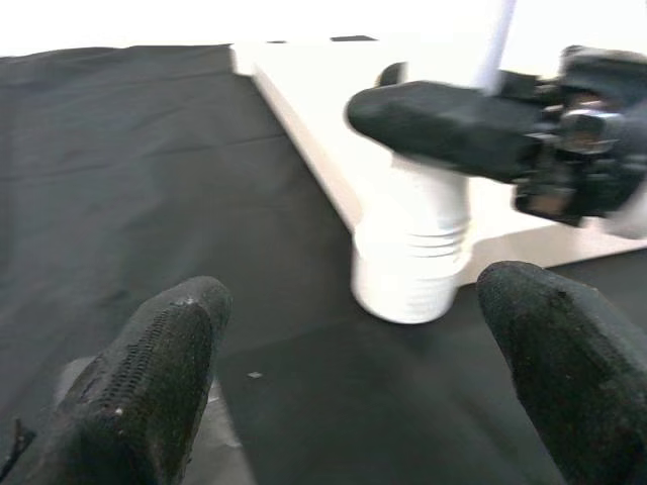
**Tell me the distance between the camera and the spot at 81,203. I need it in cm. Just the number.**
29.6

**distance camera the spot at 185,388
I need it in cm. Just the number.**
7.2

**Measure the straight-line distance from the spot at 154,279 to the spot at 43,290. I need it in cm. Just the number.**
6.0

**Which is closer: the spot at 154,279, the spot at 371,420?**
spot at 371,420

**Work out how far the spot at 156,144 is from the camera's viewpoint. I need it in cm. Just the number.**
37.1

